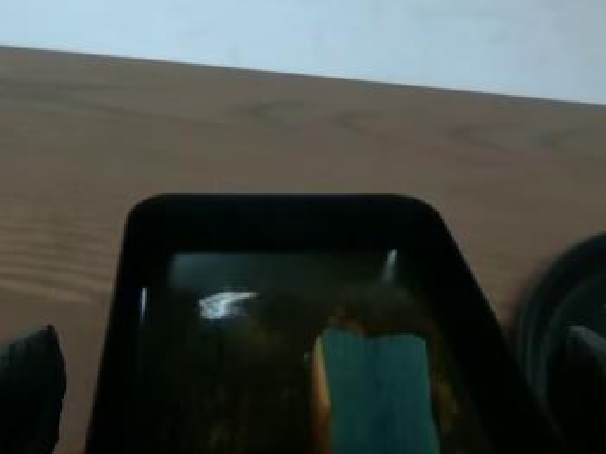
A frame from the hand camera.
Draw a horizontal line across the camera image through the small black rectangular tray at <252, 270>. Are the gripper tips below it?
yes
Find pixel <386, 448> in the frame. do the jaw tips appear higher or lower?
higher
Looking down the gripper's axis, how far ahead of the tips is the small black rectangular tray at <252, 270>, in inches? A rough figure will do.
8
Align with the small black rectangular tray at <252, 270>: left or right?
left
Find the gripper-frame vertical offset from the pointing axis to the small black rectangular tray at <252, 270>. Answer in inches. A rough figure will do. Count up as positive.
-5
